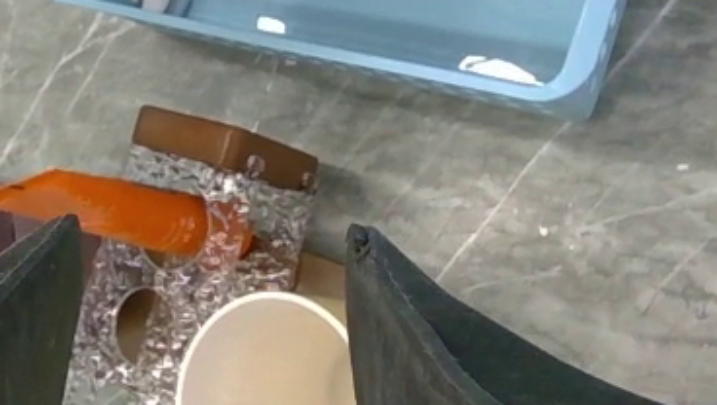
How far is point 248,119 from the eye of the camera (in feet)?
1.541

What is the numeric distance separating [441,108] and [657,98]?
9.7 centimetres

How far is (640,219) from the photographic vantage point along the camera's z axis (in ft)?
1.254

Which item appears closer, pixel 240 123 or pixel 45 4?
pixel 240 123

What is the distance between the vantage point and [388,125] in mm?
435

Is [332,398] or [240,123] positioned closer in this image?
[332,398]

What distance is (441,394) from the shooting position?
0.255 ft

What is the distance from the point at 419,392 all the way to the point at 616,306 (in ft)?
1.032

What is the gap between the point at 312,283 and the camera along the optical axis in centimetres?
41.0

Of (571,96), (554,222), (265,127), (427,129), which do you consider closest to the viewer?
(571,96)

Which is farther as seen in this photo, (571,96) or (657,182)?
(657,182)

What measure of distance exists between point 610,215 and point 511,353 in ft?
1.016

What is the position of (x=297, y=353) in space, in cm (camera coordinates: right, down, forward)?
(-2.5, 5.9, 34.0)

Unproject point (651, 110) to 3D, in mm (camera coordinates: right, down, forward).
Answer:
(126, -41, 386)

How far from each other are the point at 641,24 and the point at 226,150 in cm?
19.4

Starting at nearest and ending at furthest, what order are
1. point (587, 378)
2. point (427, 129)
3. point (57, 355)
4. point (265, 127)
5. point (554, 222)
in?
point (587, 378), point (57, 355), point (554, 222), point (427, 129), point (265, 127)

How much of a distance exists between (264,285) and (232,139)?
2.81 inches

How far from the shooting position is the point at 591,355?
1.260 ft

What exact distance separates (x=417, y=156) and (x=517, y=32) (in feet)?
0.249

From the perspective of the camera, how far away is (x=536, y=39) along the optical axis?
40.5cm

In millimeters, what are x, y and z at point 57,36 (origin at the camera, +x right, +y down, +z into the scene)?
(-202, -111, 541)

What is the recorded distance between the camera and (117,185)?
327mm

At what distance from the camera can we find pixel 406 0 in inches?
17.16
